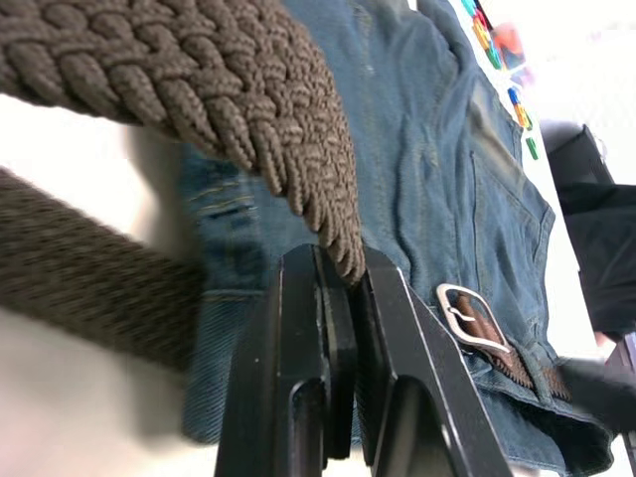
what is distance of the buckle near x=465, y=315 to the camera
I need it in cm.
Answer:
It's roughly 22.8 cm from the lens.
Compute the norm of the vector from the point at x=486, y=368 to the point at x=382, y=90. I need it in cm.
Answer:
roughly 18.7 cm
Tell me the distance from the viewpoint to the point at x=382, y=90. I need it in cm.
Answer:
Roughly 26.7 cm.
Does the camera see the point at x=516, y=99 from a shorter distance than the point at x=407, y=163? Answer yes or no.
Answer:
No.
